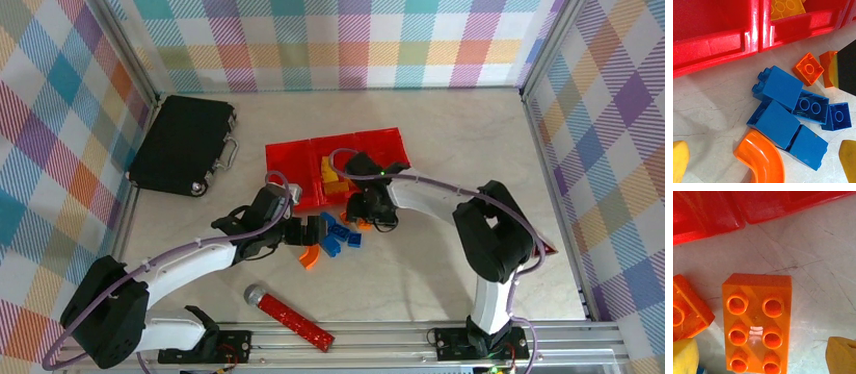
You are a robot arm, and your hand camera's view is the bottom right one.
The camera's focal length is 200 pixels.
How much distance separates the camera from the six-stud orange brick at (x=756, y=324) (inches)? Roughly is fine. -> About 4 inches
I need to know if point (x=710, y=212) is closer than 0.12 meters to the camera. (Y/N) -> Y
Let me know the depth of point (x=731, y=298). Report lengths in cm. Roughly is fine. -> About 9 centimeters
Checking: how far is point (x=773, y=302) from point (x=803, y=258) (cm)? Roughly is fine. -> About 3 centimeters
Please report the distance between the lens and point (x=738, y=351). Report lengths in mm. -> About 97 millimeters
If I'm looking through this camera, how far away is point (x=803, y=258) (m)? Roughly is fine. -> About 0.10 meters
